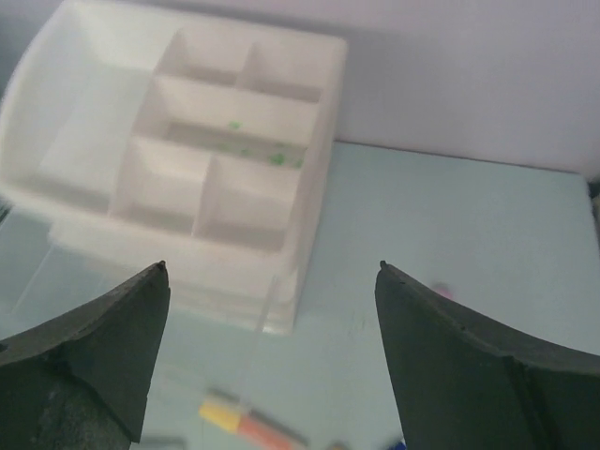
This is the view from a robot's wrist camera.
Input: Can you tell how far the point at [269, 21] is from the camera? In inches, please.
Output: approx. 17.0 inches
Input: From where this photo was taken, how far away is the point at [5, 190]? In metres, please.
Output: approx. 0.279 metres
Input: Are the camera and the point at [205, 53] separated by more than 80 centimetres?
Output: no
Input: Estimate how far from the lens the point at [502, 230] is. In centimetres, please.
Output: approx. 53.3 centimetres
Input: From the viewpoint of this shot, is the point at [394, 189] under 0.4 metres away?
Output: no
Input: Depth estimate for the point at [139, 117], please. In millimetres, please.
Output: approx. 281 millimetres
